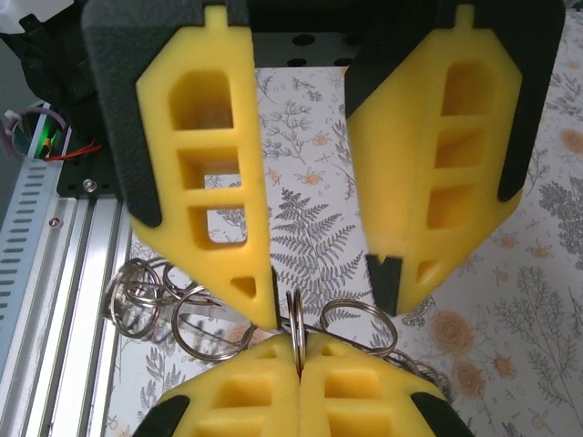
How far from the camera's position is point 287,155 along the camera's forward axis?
423 mm

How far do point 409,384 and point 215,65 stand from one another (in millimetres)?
66

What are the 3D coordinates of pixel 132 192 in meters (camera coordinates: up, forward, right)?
(0.005, 0.065, -0.030)

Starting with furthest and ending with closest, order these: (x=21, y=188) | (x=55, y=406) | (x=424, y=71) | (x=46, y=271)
1. (x=21, y=188)
2. (x=46, y=271)
3. (x=55, y=406)
4. (x=424, y=71)

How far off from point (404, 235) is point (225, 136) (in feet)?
0.139

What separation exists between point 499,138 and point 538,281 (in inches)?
14.73

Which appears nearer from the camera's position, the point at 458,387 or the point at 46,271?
the point at 458,387

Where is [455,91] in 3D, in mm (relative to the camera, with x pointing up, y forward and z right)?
(27, 75, 34)

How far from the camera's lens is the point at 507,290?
360 millimetres

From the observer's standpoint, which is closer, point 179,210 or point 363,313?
point 179,210

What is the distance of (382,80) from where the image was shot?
8.5 centimetres

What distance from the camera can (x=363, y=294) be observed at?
350 mm

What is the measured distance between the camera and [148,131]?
0.203 feet

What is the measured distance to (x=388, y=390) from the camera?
64 mm

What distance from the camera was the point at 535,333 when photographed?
342 mm

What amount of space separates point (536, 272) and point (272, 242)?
0.918 ft

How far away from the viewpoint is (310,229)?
379 millimetres
